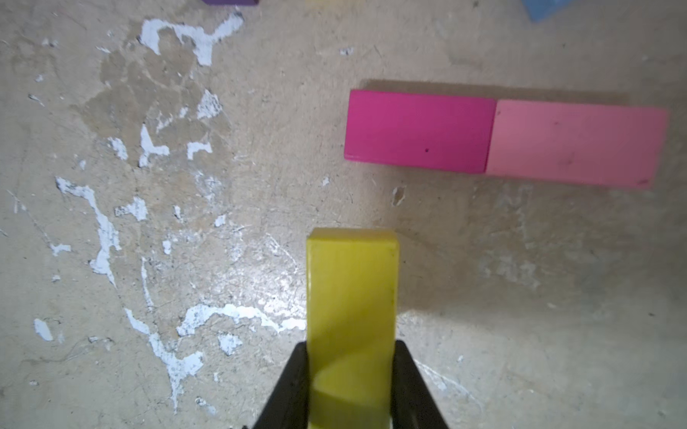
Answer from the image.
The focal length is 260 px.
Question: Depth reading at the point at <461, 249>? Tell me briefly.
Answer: Approximately 12.7 centimeters.

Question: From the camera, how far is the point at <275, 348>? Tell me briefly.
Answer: Looks like 15.2 centimeters.

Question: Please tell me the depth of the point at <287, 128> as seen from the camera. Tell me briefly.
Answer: Around 13.4 centimeters.

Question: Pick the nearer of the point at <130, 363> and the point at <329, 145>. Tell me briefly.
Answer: It looks like the point at <329, 145> is nearer.

